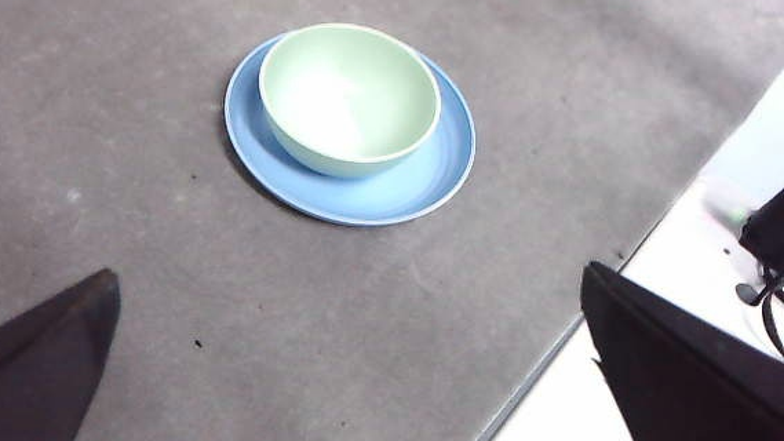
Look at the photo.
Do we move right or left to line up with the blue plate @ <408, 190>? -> Hmm, right.
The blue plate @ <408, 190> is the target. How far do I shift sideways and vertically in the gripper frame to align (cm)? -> Go 4.1 cm right and 13.8 cm down.
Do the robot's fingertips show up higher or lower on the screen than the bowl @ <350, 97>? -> The robot's fingertips are lower in the image.
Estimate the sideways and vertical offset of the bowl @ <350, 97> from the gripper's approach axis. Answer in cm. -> Move 0.4 cm left and 8.3 cm down.
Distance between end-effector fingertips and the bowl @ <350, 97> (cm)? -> Around 40.3 cm to the bowl @ <350, 97>.
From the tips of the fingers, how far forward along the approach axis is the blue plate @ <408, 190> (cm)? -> 32.7 cm along the approach axis.
